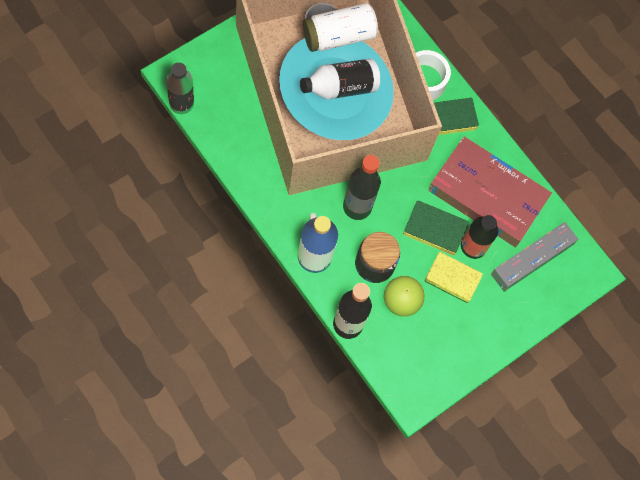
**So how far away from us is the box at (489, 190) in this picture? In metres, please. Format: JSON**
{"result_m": 2.34}

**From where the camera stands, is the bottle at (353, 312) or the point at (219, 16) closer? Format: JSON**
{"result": "bottle at (353, 312)"}

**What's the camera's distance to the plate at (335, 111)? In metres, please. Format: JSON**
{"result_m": 2.34}

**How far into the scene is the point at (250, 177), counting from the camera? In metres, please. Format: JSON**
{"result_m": 2.35}

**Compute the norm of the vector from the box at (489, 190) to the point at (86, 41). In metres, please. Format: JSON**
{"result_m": 1.43}

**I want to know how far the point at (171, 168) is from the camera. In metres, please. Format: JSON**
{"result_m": 3.14}

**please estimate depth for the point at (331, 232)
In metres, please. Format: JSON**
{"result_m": 2.15}

